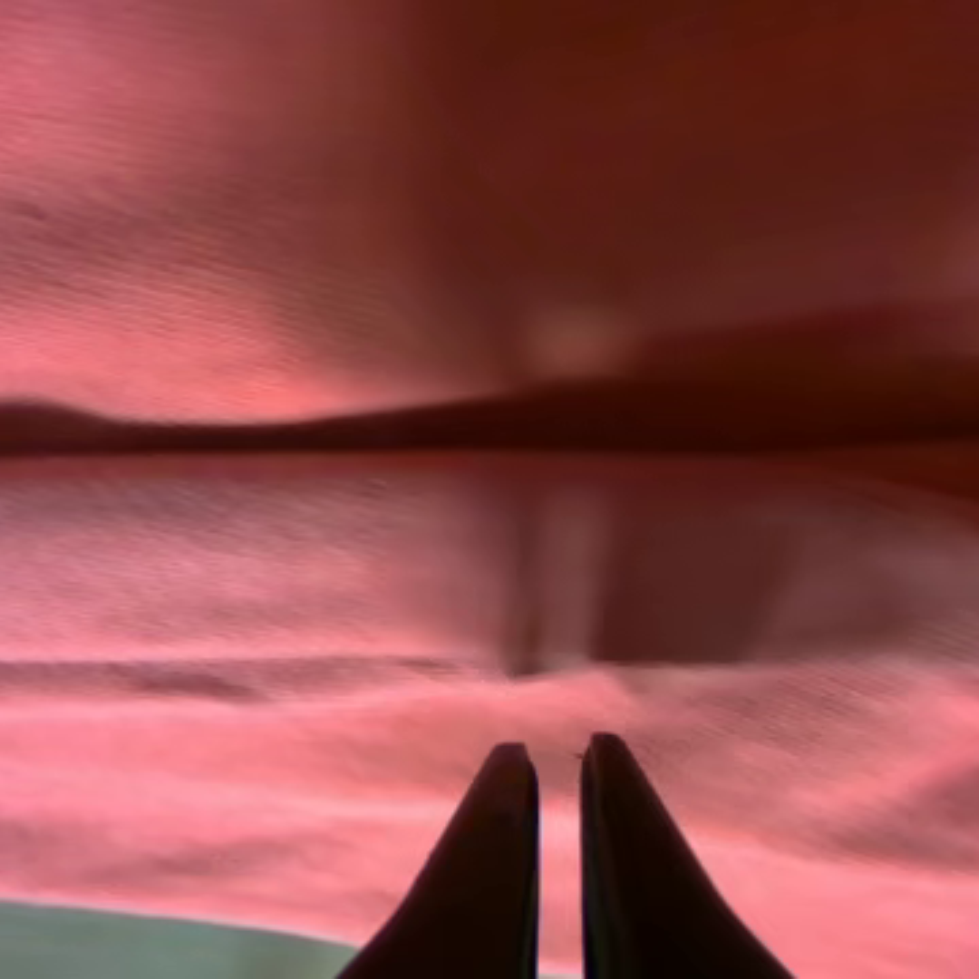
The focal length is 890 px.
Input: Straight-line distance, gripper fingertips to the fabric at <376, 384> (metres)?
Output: Approximately 0.049 m
